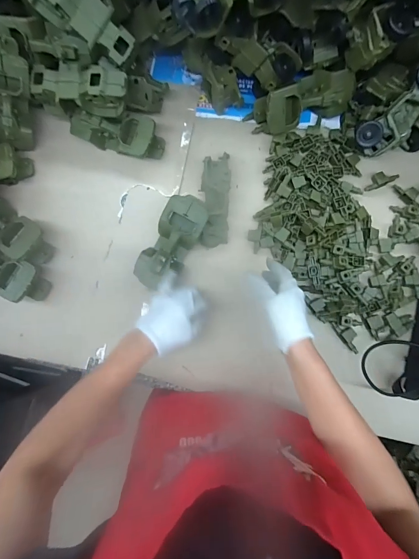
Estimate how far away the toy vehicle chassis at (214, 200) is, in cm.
58.6
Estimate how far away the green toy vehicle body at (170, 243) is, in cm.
56.4
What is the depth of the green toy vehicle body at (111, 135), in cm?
59.9
